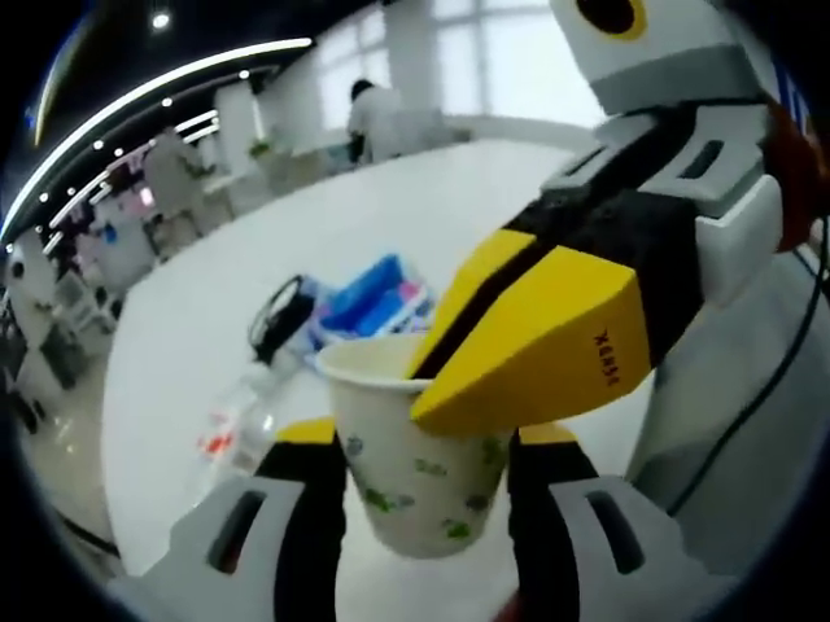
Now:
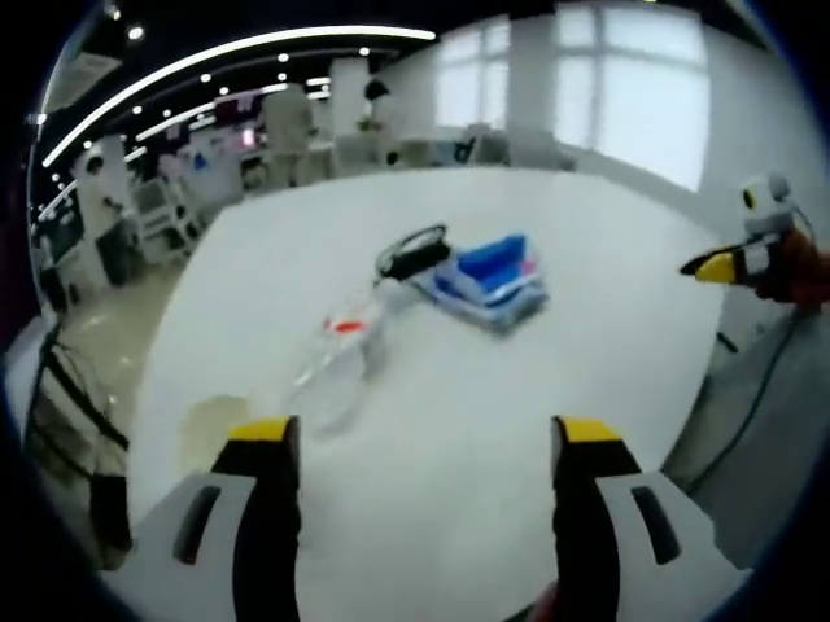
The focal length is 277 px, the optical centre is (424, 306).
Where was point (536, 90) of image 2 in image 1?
[418, 70]
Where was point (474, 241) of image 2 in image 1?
[354, 266]
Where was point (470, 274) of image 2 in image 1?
[337, 327]
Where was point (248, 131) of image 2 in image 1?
[145, 190]
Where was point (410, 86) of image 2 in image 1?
[294, 97]
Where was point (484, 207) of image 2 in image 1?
[368, 216]
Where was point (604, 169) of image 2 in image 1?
[502, 131]
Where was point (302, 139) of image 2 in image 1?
[191, 187]
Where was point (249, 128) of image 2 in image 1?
[145, 187]
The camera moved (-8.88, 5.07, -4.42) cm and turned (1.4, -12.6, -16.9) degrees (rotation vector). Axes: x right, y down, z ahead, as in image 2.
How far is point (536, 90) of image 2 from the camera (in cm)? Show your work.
In image 1: (418, 70)
Lens distortion: too large to triangulate
Estimated depth ~ 217.9 cm
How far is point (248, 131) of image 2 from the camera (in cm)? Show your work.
In image 1: (145, 190)
Lens distortion: too large to triangulate
Estimated depth ~ 208.8 cm
